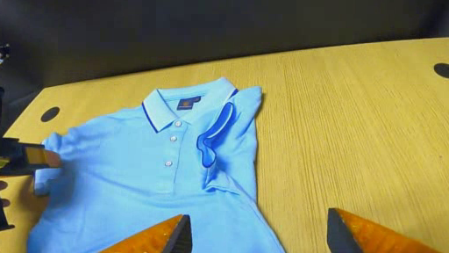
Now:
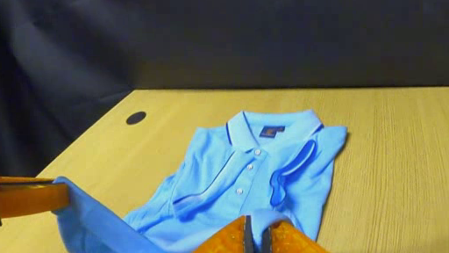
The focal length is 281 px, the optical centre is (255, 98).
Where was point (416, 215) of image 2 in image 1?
[348, 156]
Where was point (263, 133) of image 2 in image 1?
[180, 106]
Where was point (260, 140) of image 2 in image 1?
[178, 113]
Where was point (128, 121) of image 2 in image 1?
[43, 119]
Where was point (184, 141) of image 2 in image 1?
[102, 127]
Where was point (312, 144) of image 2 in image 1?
[230, 106]
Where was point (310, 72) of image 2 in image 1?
[216, 45]
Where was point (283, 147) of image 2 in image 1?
[203, 114]
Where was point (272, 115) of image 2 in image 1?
[186, 88]
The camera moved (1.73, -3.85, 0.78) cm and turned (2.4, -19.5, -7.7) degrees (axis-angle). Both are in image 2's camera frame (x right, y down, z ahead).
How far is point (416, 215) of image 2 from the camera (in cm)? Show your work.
Same point in image 1: (348, 156)
Lens distortion: too large to triangulate
Depth ~ 26.7 cm
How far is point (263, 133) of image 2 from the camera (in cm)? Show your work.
Same point in image 1: (180, 106)
Lens distortion: too large to triangulate
Depth ~ 49.3 cm
